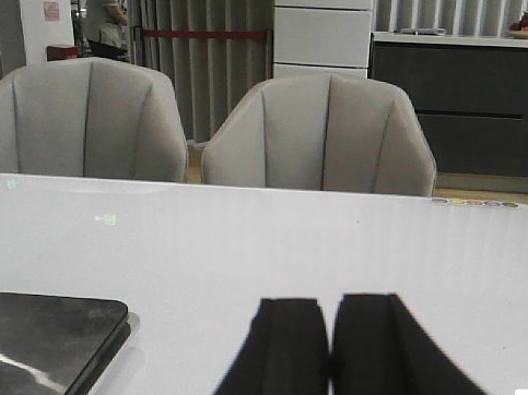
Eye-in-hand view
How far are the fingers' ends from the scale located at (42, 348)? Round it. Say it as you would aloud.
thirty-five centimetres

